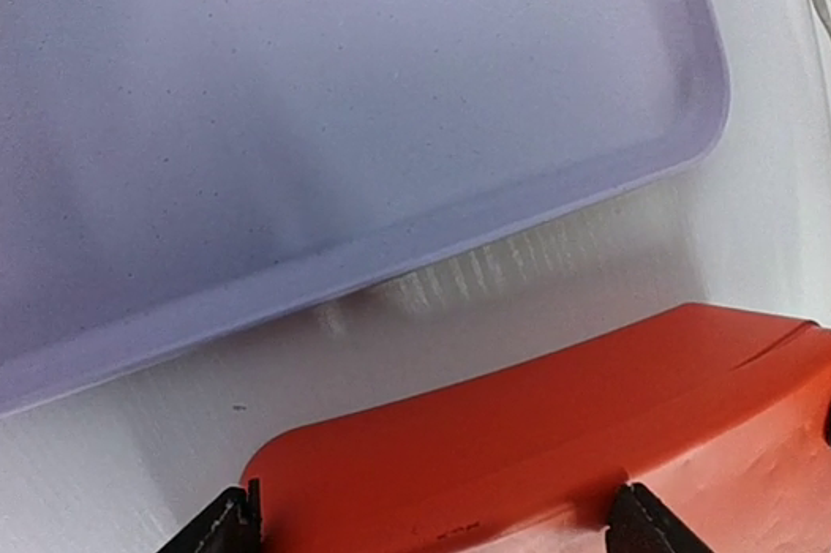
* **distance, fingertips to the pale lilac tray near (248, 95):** 4 inches
